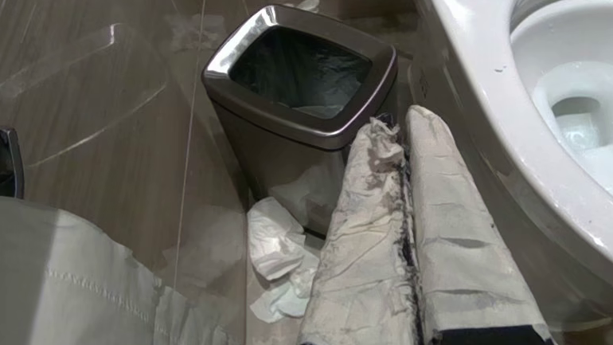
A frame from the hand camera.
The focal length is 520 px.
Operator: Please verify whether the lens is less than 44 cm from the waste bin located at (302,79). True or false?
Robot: False.
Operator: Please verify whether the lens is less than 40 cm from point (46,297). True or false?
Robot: True.
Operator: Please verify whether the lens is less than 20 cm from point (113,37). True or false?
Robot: False.
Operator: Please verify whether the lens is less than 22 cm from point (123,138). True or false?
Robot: False.
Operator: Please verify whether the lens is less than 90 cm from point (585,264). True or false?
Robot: True.
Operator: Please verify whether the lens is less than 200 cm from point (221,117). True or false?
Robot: True.
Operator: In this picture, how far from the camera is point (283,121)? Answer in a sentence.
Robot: The range from the camera to point (283,121) is 65.4 cm.
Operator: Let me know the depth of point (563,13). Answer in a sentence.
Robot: Relative to the camera, point (563,13) sits at a depth of 60.5 cm.
